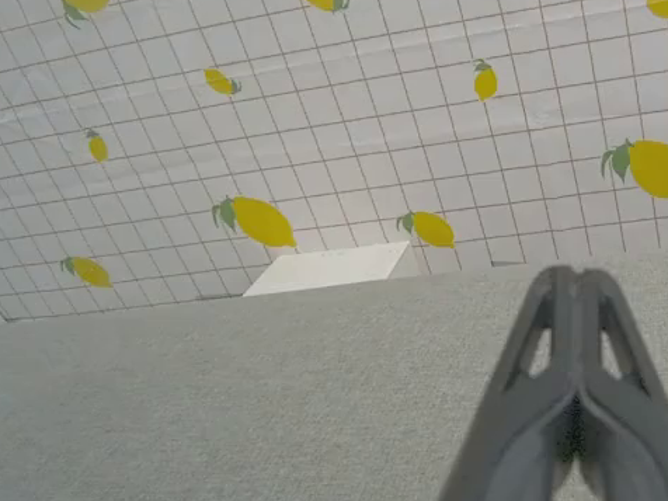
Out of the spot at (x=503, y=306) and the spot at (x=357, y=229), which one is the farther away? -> spot at (x=357, y=229)
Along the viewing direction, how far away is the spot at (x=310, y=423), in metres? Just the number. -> 0.343
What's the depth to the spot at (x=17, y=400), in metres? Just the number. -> 0.483
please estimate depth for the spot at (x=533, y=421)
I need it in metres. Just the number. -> 0.076
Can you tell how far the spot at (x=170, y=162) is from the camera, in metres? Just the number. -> 1.119
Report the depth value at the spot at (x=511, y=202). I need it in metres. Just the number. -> 0.934
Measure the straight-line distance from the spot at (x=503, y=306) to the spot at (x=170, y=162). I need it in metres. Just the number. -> 0.816
